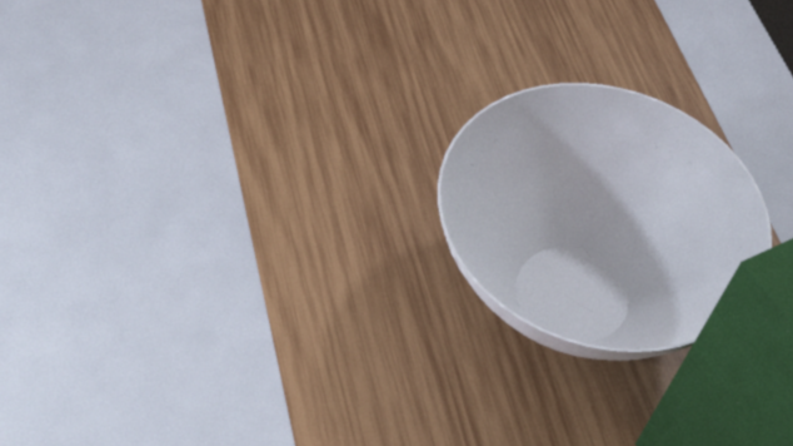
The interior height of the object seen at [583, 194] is 8 cm.
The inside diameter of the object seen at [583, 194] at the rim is 17 cm.
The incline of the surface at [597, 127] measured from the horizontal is 61 deg.
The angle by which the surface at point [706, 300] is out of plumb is 35 deg.
